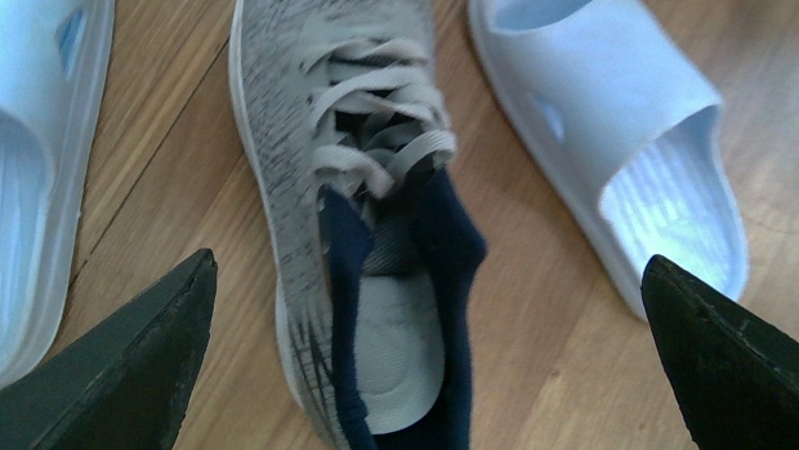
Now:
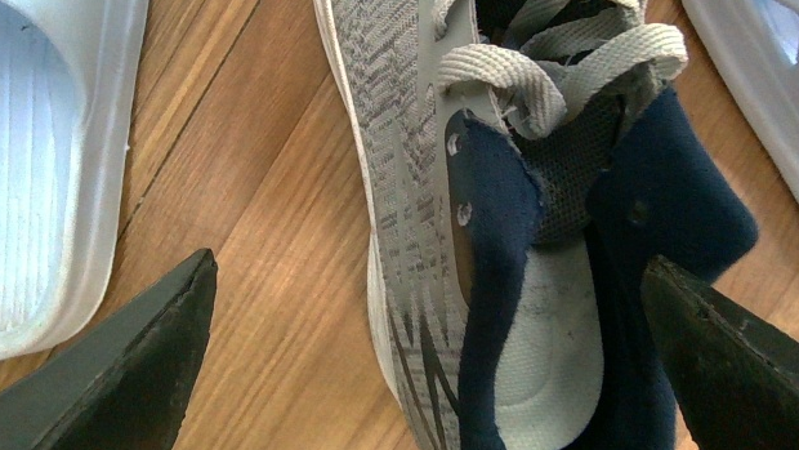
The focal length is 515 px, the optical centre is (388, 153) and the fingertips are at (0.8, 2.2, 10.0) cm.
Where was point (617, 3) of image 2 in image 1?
[416, 118]
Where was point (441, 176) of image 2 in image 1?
[315, 225]
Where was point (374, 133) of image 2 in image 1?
[276, 198]
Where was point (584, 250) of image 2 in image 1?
[427, 276]
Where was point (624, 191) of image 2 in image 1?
[425, 230]
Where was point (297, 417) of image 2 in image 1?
[219, 432]
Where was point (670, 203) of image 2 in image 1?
[446, 234]
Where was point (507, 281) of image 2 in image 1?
[348, 283]
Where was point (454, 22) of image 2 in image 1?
[322, 128]
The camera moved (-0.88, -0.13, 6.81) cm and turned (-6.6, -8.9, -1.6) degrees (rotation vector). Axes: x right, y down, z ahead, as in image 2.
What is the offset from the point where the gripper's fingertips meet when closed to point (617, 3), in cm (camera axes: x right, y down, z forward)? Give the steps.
Match in image 1: (416, 118)
Lens distortion: small
Without the rotation = (416, 118) rotated by (6.6, 8.9, 1.6) degrees = (501, 58)
Disparity in x = 501 - 617 = -116 px
Pixels from centre = 501 - 388 = 113 px
Depth = (focal length · move right - pixels from centre · move ahead) / disparity = (515 · (-0.88) - 113 · 6.81) / (-116) = (-453.2 - 769.53) / (-116) = -1222.73 / (-116) = 10.5 cm
Right of the camera = (x - centre x) · depth / focal length = (617 - 388) · 10.5 / 515 = 4.7 cm
Down from the camera = (y - centre y) · depth / focal length = (3 - 153) · 10.5 / 515 = -3.1 cm
Offset = (right, down, depth) - fingertips = (4.7, -3.1, 10.5) - (0.8, 2.2, 10.0) = (3.9, -5.3, 0.5) cm
If I closed now, would that point be between the fingertips? no
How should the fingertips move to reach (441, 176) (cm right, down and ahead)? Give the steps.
Match in image 1: (315, 225)
Lens distortion: small
Without the rotation = (315, 225) rotated by (6.6, 8.9, 1.6) degrees = (395, 164)
Disparity in x = 395 - 441 = -46 px
Pixels from centre = 395 - 388 = 7 px
Depth = (focal length · move right - pixels from centre · move ahead) / disparity = (515 · (-0.88) - 7 · 6.81) / (-46) = (-453.2 - 47.67) / (-46) = -500.87 / (-46) = 10.9 cm
Right of the camera = (x - centre x) · depth / focal length = (441 - 388) · 10.9 / 515 = 1.1 cm
Down from the camera = (y - centre y) · depth / focal length = (176 - 153) · 10.9 / 515 = 0.5 cm
Offset = (right, down, depth) - fingertips = (1.1, 0.5, 10.9) - (0.8, 2.2, 10.0) = (0.3, -1.7, 0.9) cm
If I closed now, would that point be between the fingertips? no
